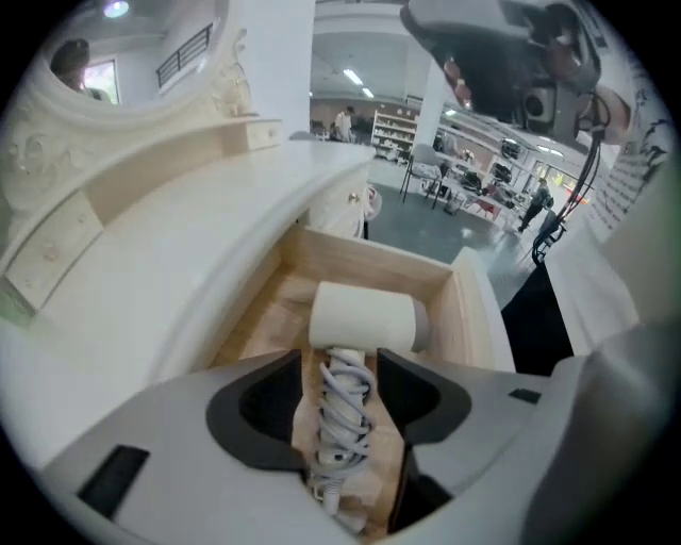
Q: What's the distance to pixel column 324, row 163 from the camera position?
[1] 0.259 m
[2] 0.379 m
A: 1
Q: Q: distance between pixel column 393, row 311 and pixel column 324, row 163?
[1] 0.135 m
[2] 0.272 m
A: 2
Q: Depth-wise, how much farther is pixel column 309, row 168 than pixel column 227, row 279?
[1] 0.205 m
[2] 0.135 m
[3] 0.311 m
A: 2
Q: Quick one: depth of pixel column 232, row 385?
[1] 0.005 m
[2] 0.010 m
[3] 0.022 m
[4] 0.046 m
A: 4
